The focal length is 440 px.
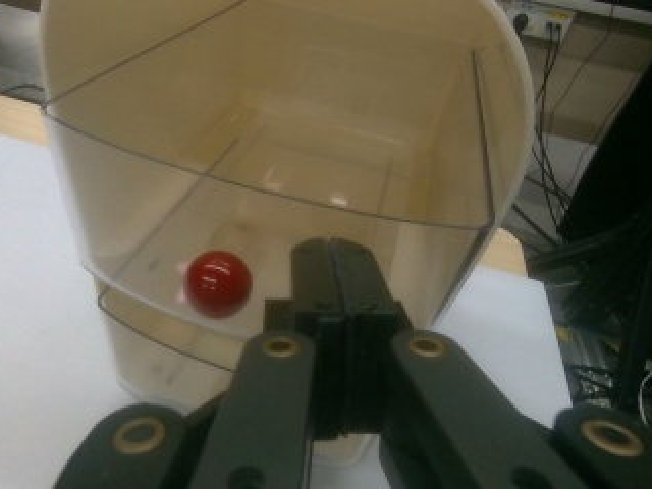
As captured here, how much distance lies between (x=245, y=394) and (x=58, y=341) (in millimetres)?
235

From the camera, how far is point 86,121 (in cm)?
12.7

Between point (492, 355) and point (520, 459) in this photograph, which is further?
point (492, 355)

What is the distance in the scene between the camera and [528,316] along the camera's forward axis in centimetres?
33.0

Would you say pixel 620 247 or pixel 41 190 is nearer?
pixel 41 190

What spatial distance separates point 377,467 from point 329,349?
0.176 metres

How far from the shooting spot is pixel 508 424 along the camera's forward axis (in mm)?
56

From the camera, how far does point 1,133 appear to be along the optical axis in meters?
0.408

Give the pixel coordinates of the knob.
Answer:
(219, 282)

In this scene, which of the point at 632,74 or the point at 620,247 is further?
the point at 632,74

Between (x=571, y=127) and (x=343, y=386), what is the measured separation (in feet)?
5.406

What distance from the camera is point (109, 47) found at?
13.5cm

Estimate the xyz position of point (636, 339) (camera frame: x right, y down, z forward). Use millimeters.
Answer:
(727, 223, 1104)

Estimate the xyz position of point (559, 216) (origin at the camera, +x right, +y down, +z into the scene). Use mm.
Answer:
(808, -96, 1616)

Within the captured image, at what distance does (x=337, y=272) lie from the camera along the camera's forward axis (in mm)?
96

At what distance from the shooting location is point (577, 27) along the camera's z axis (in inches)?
50.82

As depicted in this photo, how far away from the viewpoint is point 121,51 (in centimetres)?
14.3
